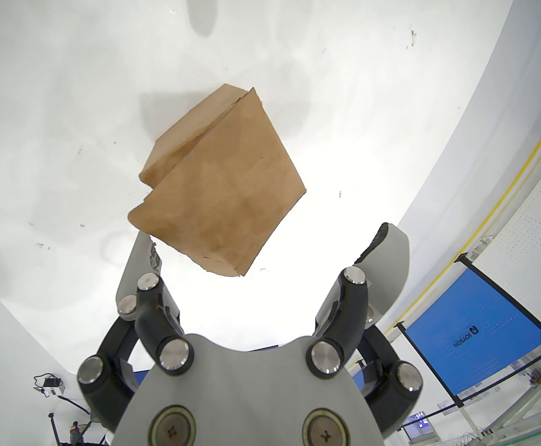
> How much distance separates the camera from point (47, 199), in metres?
Roughly 0.188 m from the viewpoint.
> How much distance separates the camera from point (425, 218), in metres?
Roughly 1.585 m from the viewpoint.
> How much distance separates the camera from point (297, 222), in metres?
Roughly 0.283 m from the viewpoint.
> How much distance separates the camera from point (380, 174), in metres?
Roughly 0.267 m from the viewpoint.
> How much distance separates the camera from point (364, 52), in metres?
Roughly 0.174 m from the viewpoint.
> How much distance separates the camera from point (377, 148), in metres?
Roughly 0.241 m from the viewpoint.
